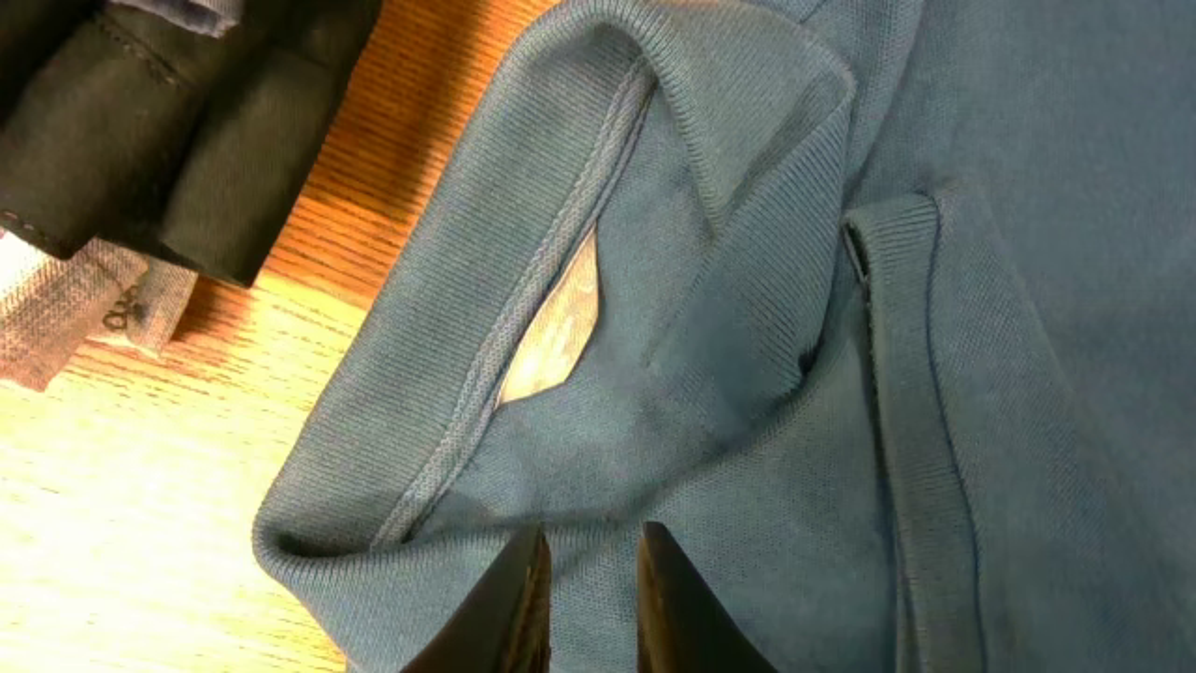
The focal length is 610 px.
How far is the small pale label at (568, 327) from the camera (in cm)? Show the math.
Actual size ≈ 1.4 cm
Opposite edges: (537, 312), (587, 337)
Apparent size = √((587 - 537)² + (337 - 312)²) = 56 px
Depth = focal length · actual size / apparent size = 610 · 1.4 / 56 = 15.2 cm
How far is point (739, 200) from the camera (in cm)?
14.3
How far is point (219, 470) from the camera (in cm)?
15.6
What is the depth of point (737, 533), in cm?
15.1
